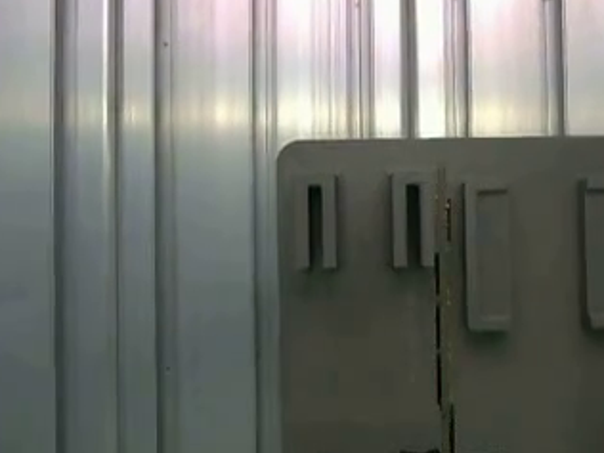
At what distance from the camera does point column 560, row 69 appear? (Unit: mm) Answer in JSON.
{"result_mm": 302}
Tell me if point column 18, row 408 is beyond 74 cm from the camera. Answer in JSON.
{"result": false}
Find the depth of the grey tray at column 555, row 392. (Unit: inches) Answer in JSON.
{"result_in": 11.5}
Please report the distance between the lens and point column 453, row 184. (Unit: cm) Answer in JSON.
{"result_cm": 29.4}
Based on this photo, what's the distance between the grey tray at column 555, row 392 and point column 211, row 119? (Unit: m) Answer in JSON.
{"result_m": 0.176}
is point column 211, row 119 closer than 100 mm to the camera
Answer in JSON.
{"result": false}
